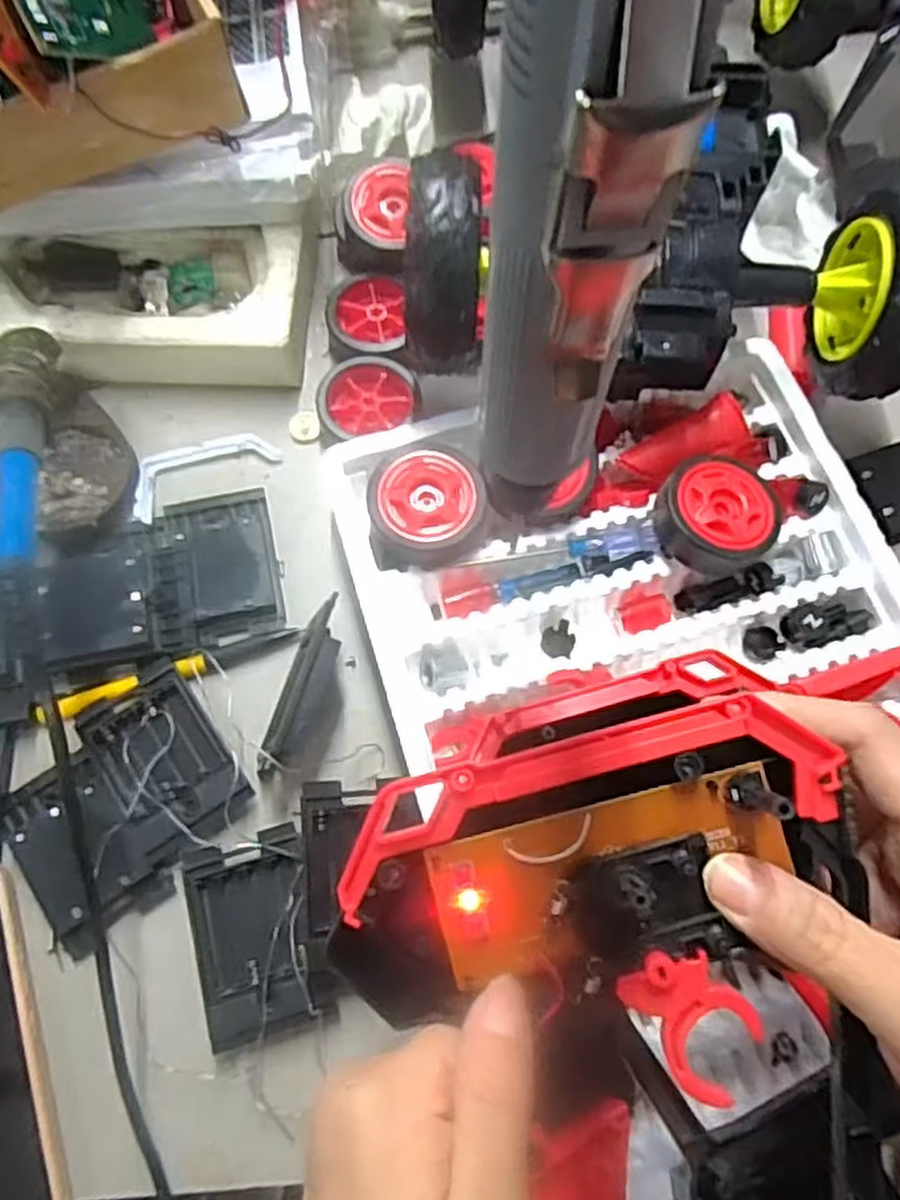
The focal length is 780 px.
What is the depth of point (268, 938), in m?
0.342
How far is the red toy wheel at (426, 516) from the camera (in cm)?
38.8
